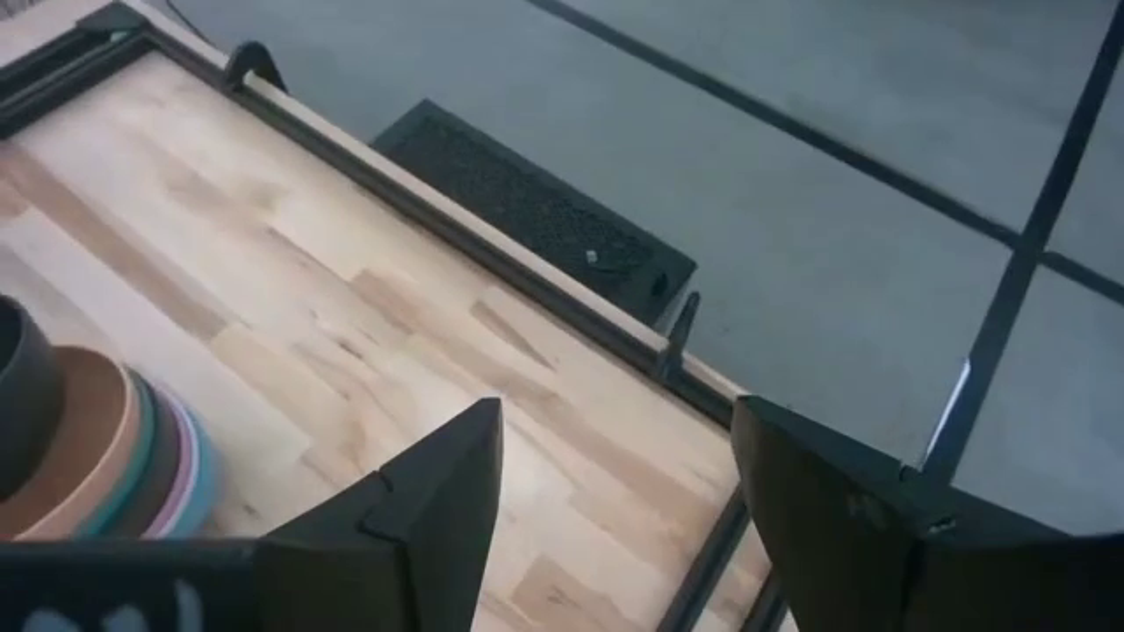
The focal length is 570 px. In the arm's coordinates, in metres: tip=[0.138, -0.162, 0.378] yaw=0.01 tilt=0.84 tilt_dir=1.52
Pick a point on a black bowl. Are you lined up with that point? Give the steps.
Black bowl: pixel (32, 441)
Going straight down, the gripper lands at: (540, 565)
Offset right in the image ≈ -0.285 m
Offset up in the image ≈ 0.046 m
Image right, in the arm's axes = (cos(yaw), sin(yaw)) = (cos(0.01), sin(0.01)) = (1.000, 0.010)
Image up, in the arm's axes = (-sin(yaw), cos(yaw)) = (-0.010, 1.000)
Move = offset right · image right + offset up · image up = -0.285 · (1.000, 0.010) + 0.046 · (-0.010, 1.000) = (-0.285, 0.043) m
New position = tip + move = (0.138, -0.162) + (-0.285, 0.043) = (-0.147, -0.119) m
Length of the move = √((-0.285)² + 0.043²) = 0.288 m
Lined up (within 0.02 m)? 0.288 ≥ 0.02, so no
